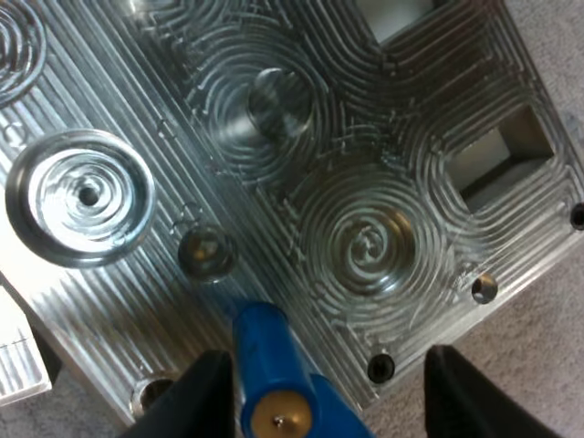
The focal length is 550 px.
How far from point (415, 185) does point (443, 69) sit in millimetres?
40

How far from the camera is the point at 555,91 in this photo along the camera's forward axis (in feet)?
0.871

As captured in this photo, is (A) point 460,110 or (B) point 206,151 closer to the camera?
(B) point 206,151

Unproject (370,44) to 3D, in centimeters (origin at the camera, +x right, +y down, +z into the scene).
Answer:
(2.3, -5.9, 17.9)

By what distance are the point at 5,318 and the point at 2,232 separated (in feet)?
0.140

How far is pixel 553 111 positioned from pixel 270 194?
10.7 cm

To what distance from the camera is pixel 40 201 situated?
0.161m

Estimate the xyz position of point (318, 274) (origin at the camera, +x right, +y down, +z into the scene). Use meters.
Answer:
(0.006, 0.015, 0.182)

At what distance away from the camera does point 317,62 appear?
17.4 cm

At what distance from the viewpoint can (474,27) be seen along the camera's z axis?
188mm

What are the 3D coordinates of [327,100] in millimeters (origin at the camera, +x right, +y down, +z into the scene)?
(9, -40, 177)

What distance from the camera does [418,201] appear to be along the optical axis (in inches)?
7.45

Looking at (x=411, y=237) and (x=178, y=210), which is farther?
(x=411, y=237)

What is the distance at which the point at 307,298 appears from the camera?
182mm

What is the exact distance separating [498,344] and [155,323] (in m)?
0.176

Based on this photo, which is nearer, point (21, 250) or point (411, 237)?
point (21, 250)

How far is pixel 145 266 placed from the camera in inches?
6.59

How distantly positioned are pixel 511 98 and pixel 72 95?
0.468ft

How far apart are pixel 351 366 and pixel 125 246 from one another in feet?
0.276

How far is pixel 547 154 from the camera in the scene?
0.663 ft

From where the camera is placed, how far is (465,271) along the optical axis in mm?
197
